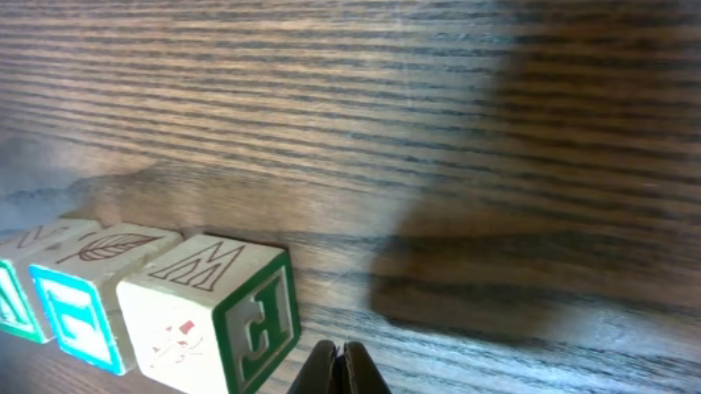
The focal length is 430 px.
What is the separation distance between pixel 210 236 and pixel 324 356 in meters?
0.055

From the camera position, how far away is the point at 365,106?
0.287 feet

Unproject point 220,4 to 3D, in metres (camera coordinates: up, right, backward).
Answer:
(0.042, -0.029, -0.094)

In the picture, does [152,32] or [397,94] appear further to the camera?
[152,32]

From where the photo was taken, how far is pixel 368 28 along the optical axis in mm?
82

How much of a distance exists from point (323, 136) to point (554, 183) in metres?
0.047

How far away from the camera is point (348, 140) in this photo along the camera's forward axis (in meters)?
0.092

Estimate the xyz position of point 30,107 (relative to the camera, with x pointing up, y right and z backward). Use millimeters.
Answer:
(30, -107, -139)

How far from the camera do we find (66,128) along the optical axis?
0.134 m

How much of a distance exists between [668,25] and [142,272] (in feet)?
0.372

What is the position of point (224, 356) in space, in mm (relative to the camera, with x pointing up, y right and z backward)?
(-35, -28, -92)

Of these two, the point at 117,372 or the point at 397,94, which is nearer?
the point at 397,94

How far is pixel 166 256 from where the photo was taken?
11.0cm

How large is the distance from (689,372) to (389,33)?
0.083 metres

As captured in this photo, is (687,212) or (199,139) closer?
(687,212)

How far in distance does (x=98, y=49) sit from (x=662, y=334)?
0.481 feet

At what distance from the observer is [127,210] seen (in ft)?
0.444

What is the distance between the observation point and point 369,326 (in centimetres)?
10.8

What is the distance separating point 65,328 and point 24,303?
0.020m

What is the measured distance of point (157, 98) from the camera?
0.112 metres

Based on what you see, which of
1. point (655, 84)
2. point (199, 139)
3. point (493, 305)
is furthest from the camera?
point (199, 139)

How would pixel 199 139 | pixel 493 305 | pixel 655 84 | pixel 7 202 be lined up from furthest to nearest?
pixel 7 202
pixel 199 139
pixel 493 305
pixel 655 84

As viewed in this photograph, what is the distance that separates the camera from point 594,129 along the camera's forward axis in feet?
0.235
